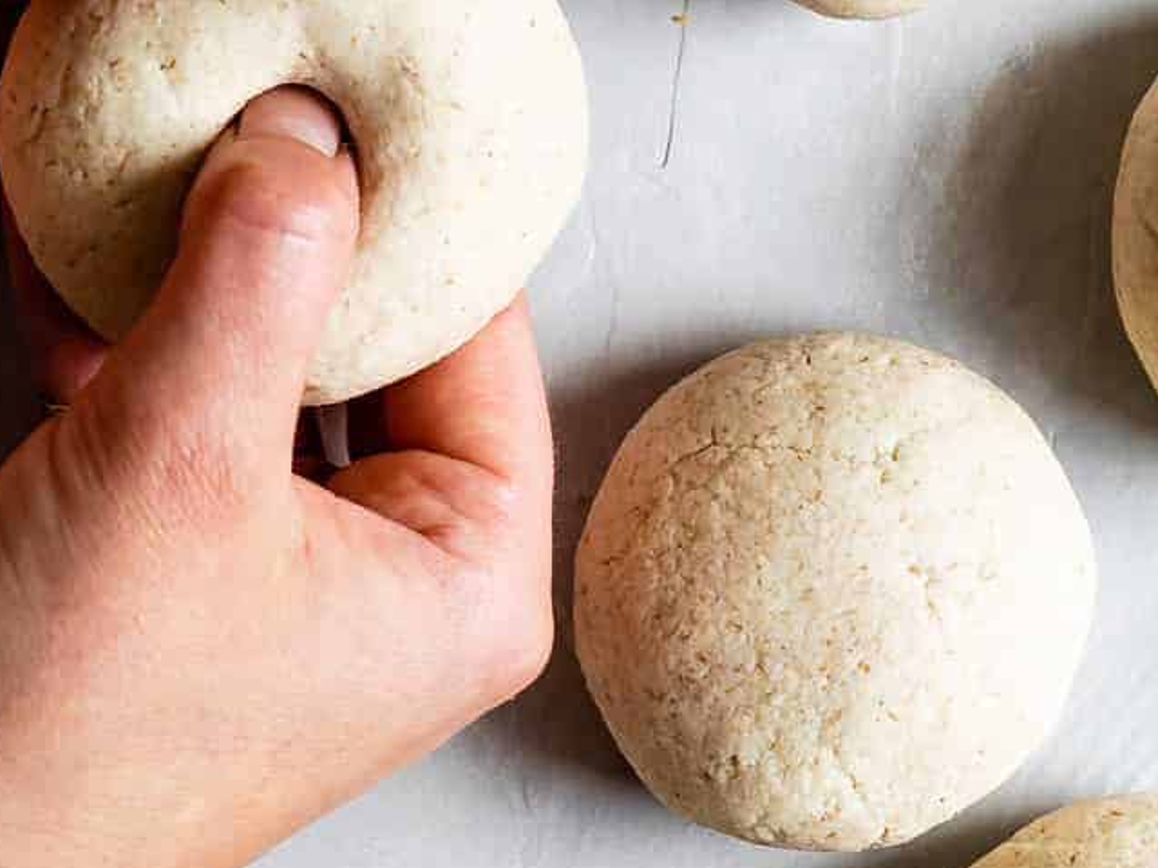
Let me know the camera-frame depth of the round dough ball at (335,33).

55.7 centimeters.

